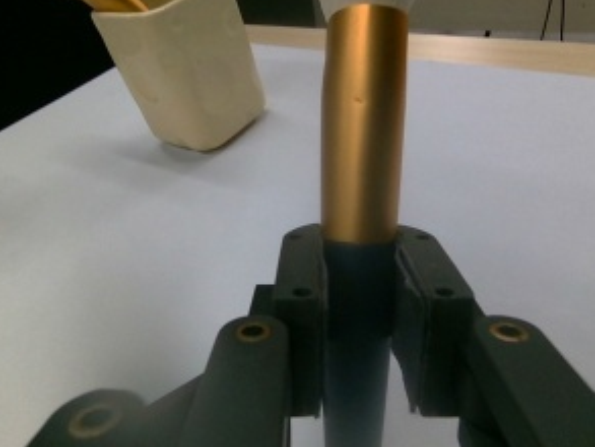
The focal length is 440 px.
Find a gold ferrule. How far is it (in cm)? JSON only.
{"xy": [368, 27], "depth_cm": 7.4}
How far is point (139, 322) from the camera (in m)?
0.235
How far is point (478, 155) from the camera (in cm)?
27.6
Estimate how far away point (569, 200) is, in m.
0.233
